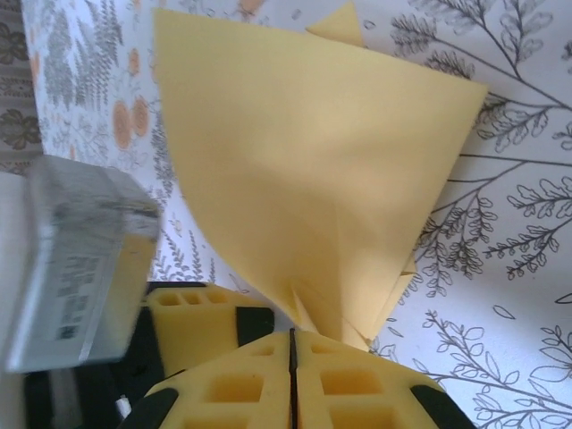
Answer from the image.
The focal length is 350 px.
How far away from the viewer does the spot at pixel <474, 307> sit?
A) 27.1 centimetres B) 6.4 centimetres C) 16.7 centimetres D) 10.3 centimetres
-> D
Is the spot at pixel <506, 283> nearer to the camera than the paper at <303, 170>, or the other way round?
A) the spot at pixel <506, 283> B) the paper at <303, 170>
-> A
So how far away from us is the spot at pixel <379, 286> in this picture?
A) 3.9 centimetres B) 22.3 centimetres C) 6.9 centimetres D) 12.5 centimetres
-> D
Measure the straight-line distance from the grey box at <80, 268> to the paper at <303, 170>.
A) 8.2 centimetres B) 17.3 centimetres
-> A
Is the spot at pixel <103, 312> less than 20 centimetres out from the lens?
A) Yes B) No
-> A
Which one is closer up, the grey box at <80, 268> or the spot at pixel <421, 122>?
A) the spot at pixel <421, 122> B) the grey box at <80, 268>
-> B
